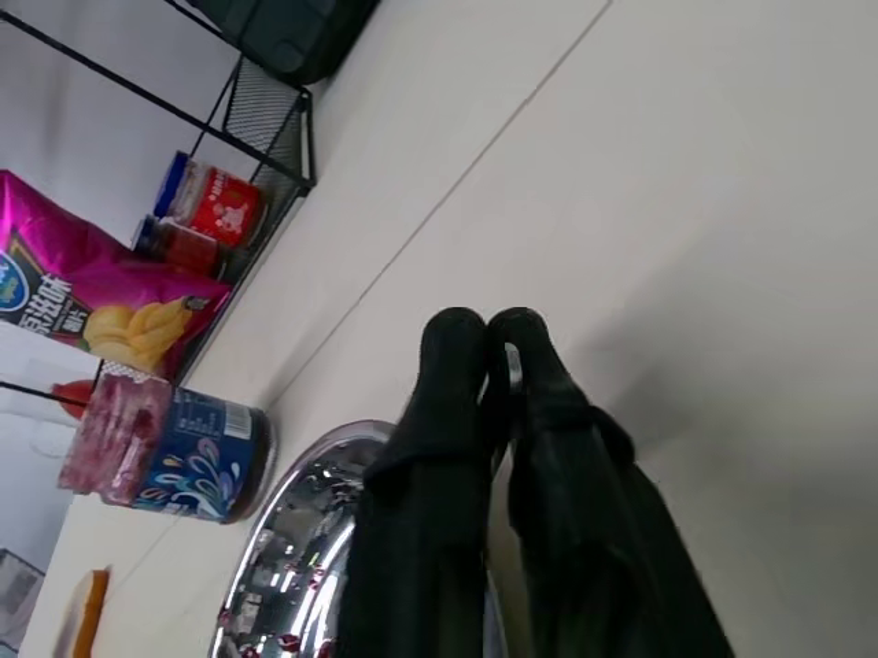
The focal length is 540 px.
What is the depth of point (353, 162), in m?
0.345
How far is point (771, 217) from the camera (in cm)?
11.0
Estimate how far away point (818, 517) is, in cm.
8.5
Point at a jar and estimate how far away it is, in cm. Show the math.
Location: (157, 446)
Edge pixels: (80, 424), (264, 481)
Apparent size = sqrt((264 - 80)^2 + (481 - 424)^2) = 193 px
Actual size ≈ 8.5 cm
Depth = focal length * actual size / apparent size = 540 * 8.5 / 193 = 23.8 cm
